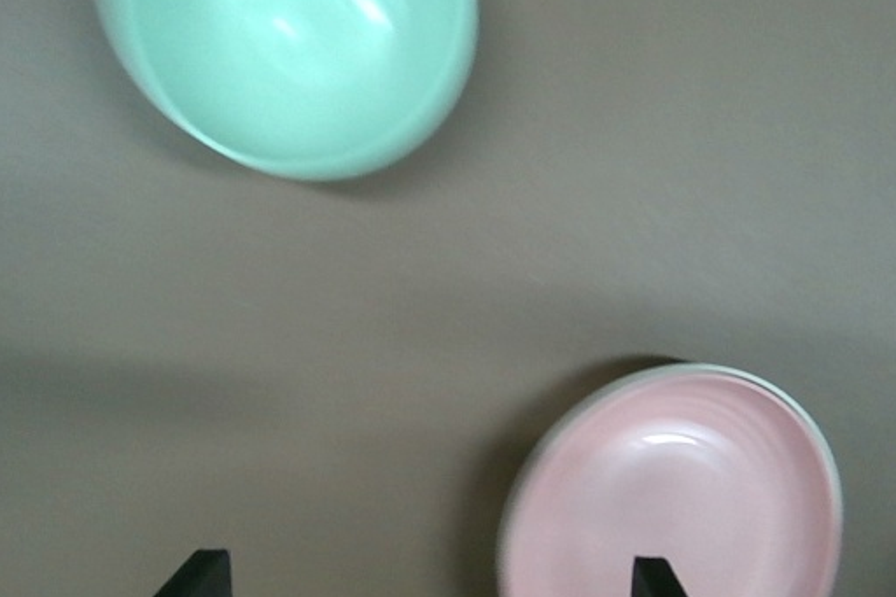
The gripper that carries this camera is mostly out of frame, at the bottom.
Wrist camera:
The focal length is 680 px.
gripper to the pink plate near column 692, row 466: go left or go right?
Right
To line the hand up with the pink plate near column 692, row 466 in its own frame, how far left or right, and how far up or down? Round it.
5 inches right, 1 inch down
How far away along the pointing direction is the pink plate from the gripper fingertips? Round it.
8 inches
